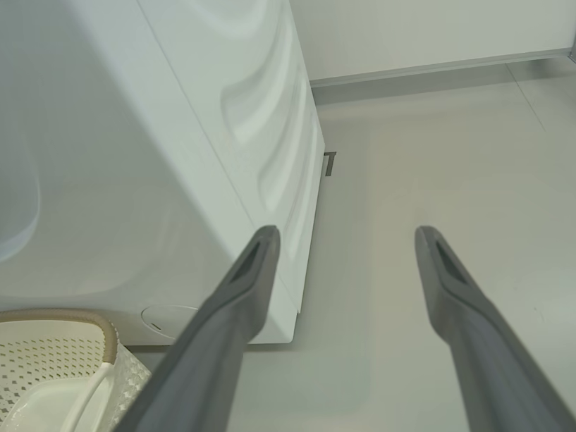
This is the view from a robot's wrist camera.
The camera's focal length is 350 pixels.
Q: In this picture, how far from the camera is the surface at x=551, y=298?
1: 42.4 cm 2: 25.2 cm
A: 1
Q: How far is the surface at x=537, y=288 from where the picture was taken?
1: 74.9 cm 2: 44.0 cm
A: 2
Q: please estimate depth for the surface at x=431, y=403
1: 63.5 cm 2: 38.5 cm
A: 2
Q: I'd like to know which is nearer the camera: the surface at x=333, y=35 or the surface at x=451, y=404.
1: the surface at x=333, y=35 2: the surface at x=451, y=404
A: 2
